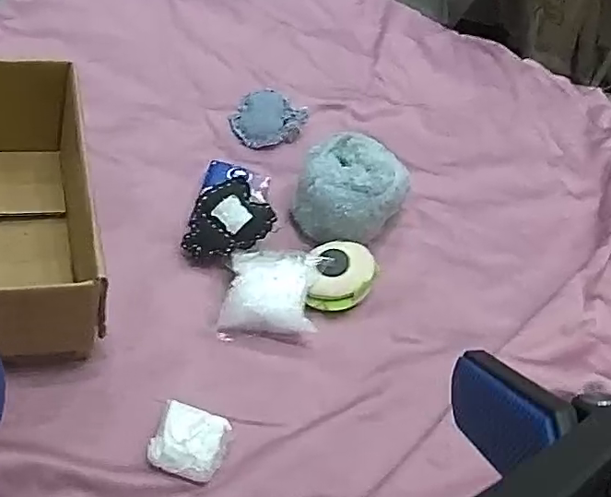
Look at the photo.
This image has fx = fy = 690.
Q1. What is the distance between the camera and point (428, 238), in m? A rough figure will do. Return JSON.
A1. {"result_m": 0.58}

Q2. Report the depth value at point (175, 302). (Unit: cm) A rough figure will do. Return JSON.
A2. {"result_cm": 48}

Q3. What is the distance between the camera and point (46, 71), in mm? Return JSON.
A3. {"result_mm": 463}

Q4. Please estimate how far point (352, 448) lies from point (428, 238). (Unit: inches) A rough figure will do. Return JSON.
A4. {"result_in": 8}

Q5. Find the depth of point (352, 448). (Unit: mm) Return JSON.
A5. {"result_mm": 433}

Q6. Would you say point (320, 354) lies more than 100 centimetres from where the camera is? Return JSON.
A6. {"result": false}

